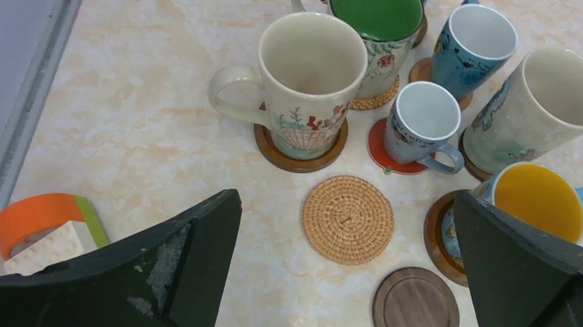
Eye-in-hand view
Q1. Which side is the yellow-lined cup on compared to the orange tape roll in the image, right or left?
A1. right

Q2. To end up at the orange tape roll, should the dark wooden coaster at pixel column 415, row 312 be nudged left or right?
A2. left

Q3. Would a person carrying the woven coaster at pixel column 347, row 208 over to the orange tape roll have to move it toward the right or the left side of the photo?
A3. left

Q4. To reach the dark wooden coaster at pixel column 415, row 312, which vertical direction in the picture must the orange tape roll travel?
A4. down

Q5. If you start at the woven coaster at pixel column 347, row 208 and move toward the dark wooden coaster at pixel column 415, row 312 in the picture, do you go down or up?
A5. down

Q6. Direction in the image for moving the yellow-lined cup to the dark wooden coaster at pixel column 415, row 312? Answer up or down.
A6. down

